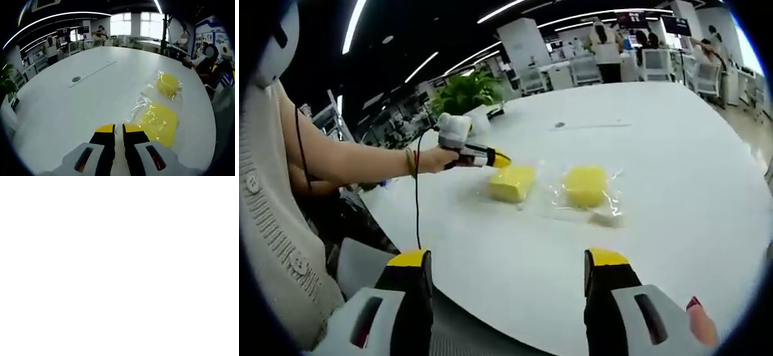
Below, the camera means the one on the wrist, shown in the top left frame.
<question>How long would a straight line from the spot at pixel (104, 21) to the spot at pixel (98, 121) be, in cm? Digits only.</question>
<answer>647.8</answer>
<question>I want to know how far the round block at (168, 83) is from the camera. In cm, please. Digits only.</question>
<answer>20.0</answer>
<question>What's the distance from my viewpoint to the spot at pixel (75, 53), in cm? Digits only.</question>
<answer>214.0</answer>
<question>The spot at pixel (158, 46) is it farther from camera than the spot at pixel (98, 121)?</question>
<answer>yep</answer>
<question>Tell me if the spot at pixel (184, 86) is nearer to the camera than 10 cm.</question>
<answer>nope</answer>
